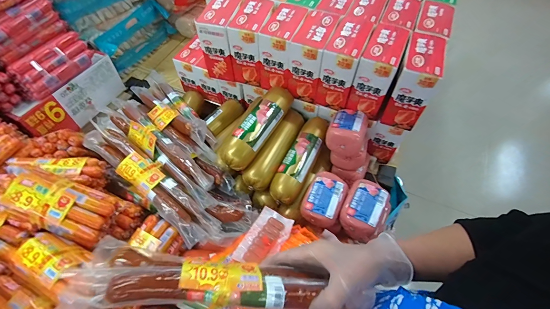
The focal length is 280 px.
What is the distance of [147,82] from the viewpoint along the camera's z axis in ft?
2.410

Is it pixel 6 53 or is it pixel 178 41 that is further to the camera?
pixel 178 41

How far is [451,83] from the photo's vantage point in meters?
1.520

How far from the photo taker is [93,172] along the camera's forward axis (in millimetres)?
503

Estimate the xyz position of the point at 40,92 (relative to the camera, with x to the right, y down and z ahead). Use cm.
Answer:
(-50.9, -13.4, 61.2)

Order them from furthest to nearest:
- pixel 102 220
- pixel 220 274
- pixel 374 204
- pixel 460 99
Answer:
1. pixel 460 99
2. pixel 374 204
3. pixel 102 220
4. pixel 220 274

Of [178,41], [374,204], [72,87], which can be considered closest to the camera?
[374,204]

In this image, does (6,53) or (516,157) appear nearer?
(6,53)

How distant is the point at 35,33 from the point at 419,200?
1.530m

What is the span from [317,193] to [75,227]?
401mm

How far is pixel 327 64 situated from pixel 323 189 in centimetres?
23.6

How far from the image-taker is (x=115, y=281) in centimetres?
28.6

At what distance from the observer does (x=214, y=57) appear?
0.620 meters

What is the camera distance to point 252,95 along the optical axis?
0.694 metres

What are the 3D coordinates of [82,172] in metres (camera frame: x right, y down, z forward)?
(-0.337, 0.031, 0.494)

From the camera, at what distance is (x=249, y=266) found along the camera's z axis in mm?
341

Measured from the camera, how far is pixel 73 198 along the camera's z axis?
440 millimetres

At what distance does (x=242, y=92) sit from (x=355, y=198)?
0.376 m

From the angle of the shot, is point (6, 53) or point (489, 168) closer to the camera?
point (6, 53)

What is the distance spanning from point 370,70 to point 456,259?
0.327m

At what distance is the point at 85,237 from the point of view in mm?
440

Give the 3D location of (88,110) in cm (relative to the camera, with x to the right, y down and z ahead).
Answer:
(-47.9, -11.3, 72.5)

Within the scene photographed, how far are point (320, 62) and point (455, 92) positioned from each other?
4.464 feet
